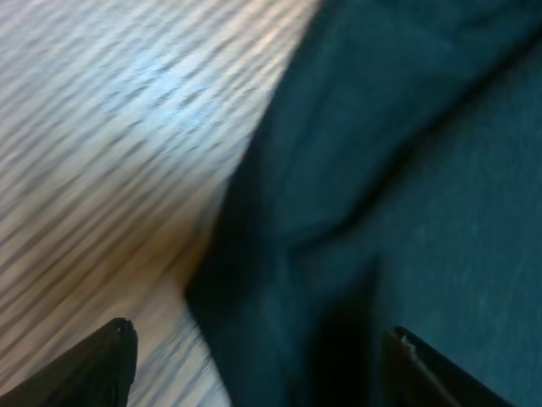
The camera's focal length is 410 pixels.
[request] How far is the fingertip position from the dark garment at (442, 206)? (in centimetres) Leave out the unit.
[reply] 8.0
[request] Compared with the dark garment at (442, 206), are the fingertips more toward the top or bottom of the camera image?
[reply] bottom
